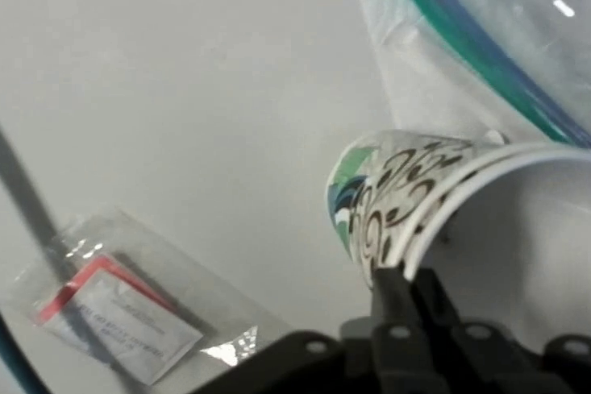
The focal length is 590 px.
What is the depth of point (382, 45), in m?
0.272
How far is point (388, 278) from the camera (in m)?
0.159
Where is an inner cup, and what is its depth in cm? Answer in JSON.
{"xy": [543, 247], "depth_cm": 20.8}
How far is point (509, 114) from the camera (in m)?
0.288
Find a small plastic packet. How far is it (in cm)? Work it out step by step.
Pixel: (114, 290)
Opposite edges: (110, 364), (186, 255)
Size in pixels = √((186 − 110)² + (364 − 255)²) = 133 px
Actual size ≈ 6.9 cm
Depth = focal length × actual size ÷ size in pixels = 590 × 6.9 ÷ 133 = 30.6 cm
